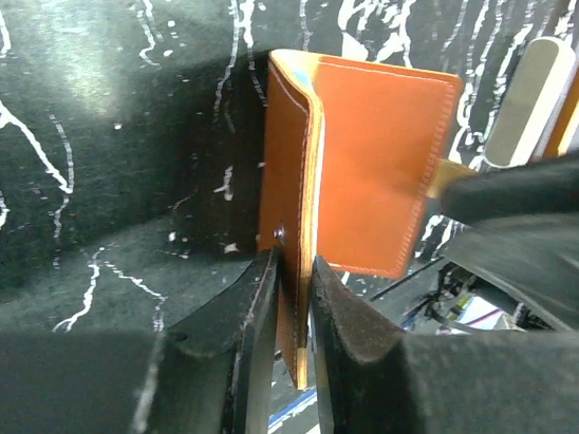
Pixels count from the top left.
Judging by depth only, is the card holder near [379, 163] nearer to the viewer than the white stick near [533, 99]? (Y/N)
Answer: Y
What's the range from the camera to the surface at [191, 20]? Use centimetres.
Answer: Around 13.7 cm
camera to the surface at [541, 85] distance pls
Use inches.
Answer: Around 12.4 in
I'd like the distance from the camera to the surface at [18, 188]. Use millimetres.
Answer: Around 126 mm
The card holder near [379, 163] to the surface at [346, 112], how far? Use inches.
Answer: Around 1.1 in
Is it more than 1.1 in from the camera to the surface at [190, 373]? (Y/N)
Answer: Y
